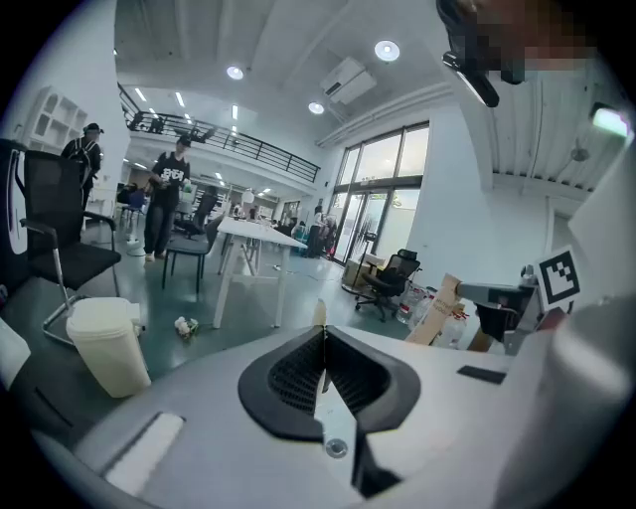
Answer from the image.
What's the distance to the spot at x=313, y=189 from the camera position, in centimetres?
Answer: 588 centimetres
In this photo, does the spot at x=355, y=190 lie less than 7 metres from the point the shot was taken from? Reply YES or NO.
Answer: YES
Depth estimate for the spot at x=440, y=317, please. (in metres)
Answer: 0.20 metres
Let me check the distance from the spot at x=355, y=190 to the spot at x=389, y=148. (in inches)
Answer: 63 inches
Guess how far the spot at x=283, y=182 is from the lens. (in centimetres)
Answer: 527 centimetres
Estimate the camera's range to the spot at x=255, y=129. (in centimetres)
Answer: 436 centimetres
